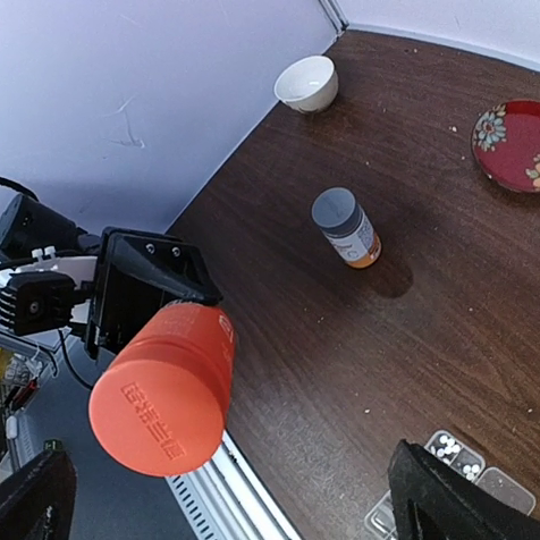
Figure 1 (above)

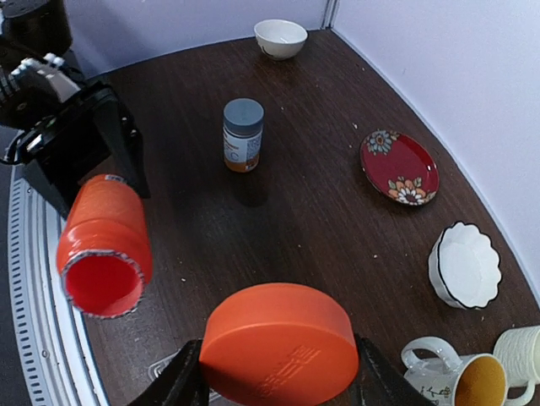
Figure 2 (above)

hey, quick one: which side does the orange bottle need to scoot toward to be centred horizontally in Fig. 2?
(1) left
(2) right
(2)

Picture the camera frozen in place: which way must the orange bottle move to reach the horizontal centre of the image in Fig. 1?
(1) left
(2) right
(2)

